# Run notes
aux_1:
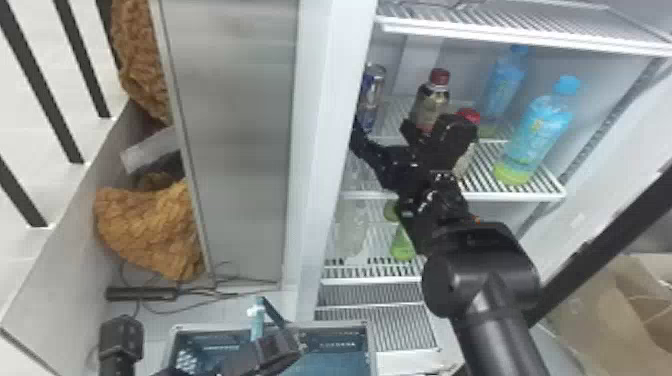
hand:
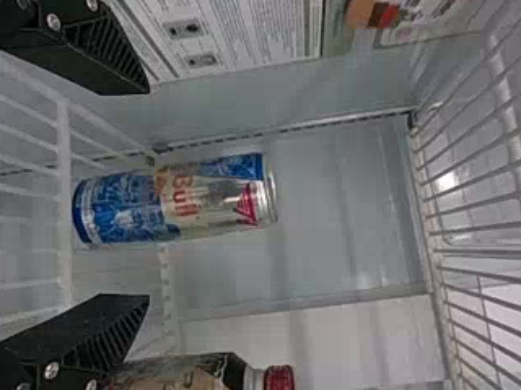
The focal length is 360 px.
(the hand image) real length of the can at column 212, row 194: 5.2 in
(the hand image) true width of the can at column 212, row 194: 2.0 in
